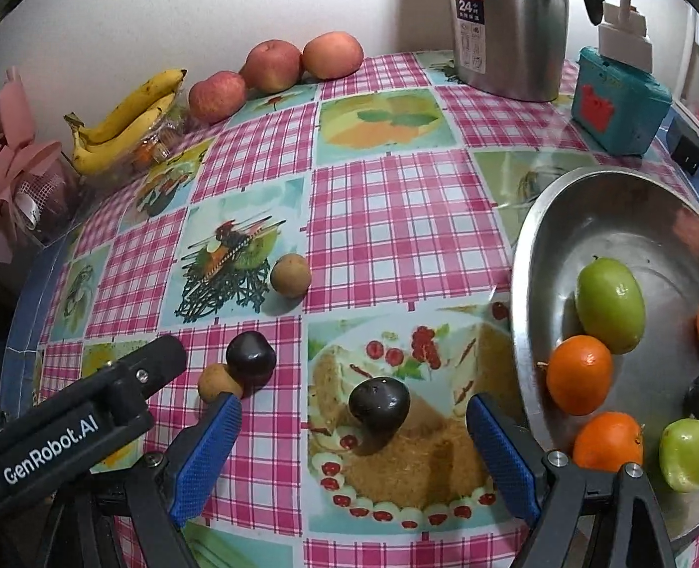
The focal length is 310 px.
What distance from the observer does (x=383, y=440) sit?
5.06 inches

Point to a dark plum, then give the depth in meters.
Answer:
[379, 404], 0.120 meters

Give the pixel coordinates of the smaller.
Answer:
[690,460]

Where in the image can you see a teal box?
(617, 104)

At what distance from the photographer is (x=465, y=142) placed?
0.208 metres

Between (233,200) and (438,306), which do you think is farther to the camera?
(233,200)

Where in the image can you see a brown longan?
[217, 382]

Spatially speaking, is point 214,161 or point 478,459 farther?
point 214,161

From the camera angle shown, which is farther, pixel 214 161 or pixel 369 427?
pixel 214 161

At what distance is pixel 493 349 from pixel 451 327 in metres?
0.024

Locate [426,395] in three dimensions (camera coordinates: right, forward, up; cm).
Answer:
(3.7, 13.4, -5.2)

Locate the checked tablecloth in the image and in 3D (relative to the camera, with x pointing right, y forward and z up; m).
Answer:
(394, 209), at (0.028, 0.189, 0.048)

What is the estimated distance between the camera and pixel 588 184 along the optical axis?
0.447 feet

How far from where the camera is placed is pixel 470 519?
3.93 inches

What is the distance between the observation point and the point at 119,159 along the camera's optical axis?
0.293 meters

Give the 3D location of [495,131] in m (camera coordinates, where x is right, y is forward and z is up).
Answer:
(0.119, 0.210, 0.129)

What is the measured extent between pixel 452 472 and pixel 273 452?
0.294ft

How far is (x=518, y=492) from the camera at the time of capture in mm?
58

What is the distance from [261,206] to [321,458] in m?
0.178

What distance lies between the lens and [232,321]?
0.585ft

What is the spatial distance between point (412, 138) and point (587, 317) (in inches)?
7.10

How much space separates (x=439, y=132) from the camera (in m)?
0.219

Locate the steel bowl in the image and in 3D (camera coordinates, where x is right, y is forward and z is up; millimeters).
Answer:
[602, 194], at (160, 139, 62)
